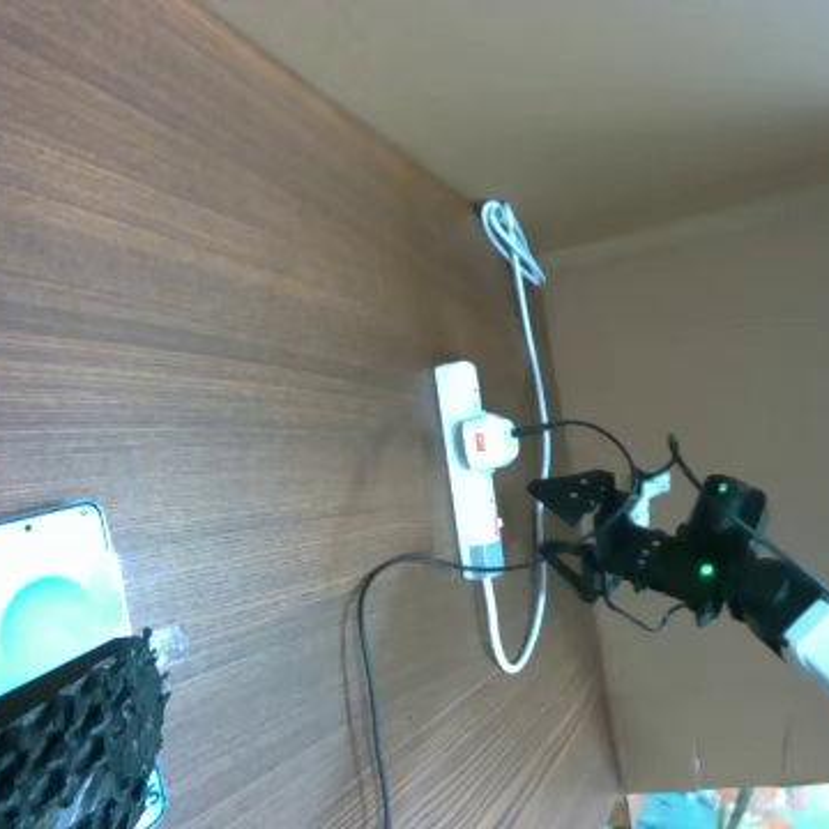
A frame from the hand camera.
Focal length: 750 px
[request] Say whether the arm needs to shift left or right to align with the phone.
[reply] From what I can see, left.
